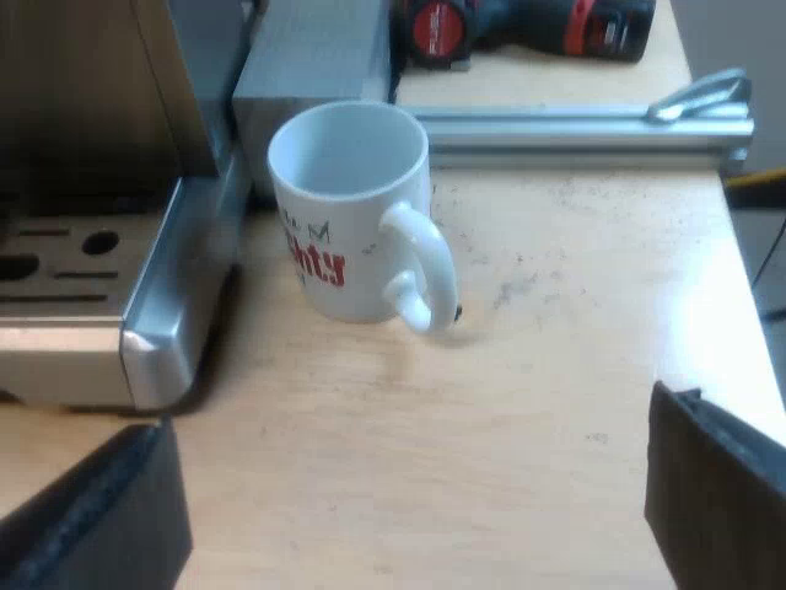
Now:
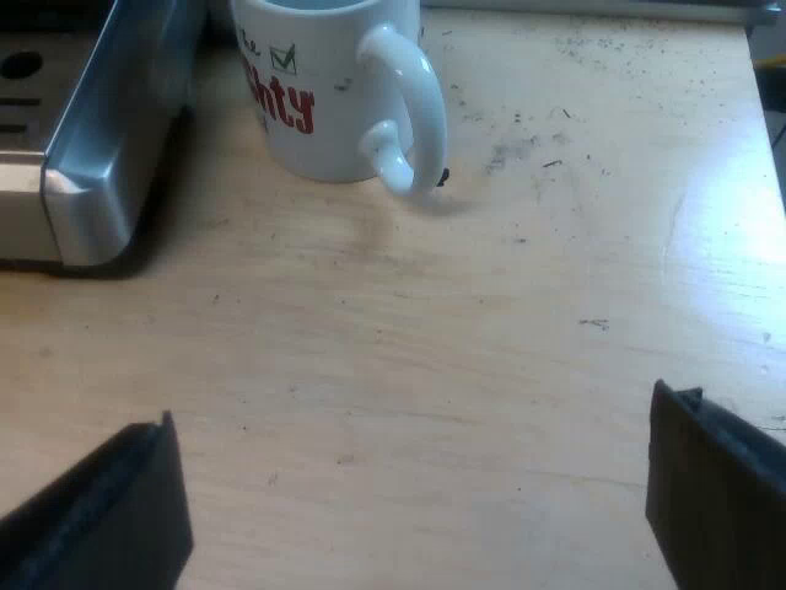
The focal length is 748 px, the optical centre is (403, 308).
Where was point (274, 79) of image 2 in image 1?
[311, 246]
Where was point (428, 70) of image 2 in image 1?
[438, 237]
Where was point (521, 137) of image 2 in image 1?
[523, 275]
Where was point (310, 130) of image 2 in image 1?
[341, 284]
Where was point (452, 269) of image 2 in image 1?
[468, 395]
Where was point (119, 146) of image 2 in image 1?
[184, 307]
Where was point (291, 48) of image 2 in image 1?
[325, 224]
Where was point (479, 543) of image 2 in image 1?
out of view
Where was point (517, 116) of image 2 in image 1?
[519, 257]
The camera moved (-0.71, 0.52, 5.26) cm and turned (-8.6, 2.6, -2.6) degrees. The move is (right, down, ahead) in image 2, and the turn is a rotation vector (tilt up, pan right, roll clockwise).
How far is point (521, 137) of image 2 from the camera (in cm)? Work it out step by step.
Match in image 1: (523, 275)
Lens distortion: small
Corrected for the turn = (523, 275) rotated by (8.6, -2.6, 2.6) degrees = (494, 166)
Shift in y = 166 - 137 = 29 px
Pixels from centre = 166 - 308 = -142 px
Depth = (focal length · move down - pixels from centre · move ahead) / shift = (748 · 0.52 - (-142) · 5.26) / 29 = (388.96 - (-746.92)) / 29 = 1135.88 / 29 = 39.2 cm
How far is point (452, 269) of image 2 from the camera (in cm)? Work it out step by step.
Match in image 1: (468, 395)
Lens distortion: small
Corrected for the turn = (468, 395) rotated by (8.6, -2.6, 2.6) degrees = (432, 284)
Shift in x = 432 - 452 = -20 px
Pixels from centre = 432 - 403 = 29 px
Depth = (focal length · move right - pixels from centre · move ahead) / shift = (748 · (-0.71) - 29 · 5.26) / (-20) = (-531.08 - 152.54) / (-20) = -683.62 / (-20) = 34.2 cm
